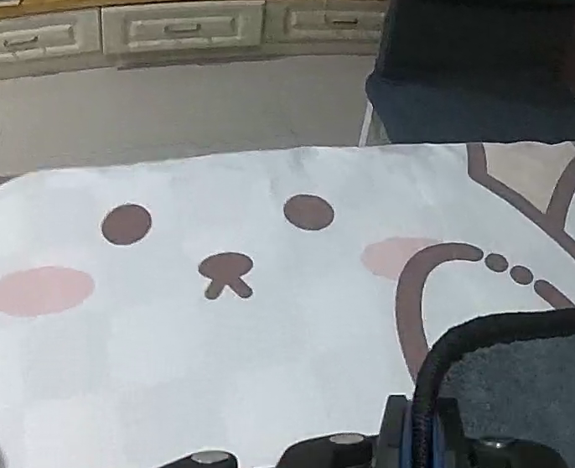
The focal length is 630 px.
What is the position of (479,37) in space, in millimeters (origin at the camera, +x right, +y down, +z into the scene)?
(325, -350, 1024)

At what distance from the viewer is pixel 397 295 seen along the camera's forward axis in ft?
0.91

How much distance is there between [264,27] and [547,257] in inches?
66.53

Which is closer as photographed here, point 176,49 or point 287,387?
point 287,387

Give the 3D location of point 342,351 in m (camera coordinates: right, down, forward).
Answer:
(0.022, 0.048, 0.254)

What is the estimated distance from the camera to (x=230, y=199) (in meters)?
0.32

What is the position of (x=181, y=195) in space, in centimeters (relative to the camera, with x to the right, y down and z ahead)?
(-5.4, -2.0, 31.6)

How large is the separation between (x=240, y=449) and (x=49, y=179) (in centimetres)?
18.4

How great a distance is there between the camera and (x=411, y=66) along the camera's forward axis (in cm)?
104.1

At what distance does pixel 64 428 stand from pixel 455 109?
91.2 centimetres

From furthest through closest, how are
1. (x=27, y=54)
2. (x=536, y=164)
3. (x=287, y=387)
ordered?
(x=27, y=54) → (x=536, y=164) → (x=287, y=387)

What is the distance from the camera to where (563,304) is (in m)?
0.28

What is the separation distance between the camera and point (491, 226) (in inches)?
12.45

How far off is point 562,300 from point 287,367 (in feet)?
0.46

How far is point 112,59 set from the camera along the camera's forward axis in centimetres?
183.1

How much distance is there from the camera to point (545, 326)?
163 millimetres

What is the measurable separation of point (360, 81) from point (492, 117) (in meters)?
0.92

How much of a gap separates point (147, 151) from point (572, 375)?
1.50 m

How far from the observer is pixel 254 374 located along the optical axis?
0.24m

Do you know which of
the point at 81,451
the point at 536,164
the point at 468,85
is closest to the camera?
the point at 81,451

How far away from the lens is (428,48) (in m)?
1.02

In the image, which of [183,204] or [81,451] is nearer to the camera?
[81,451]

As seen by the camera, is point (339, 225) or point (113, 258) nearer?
point (113, 258)
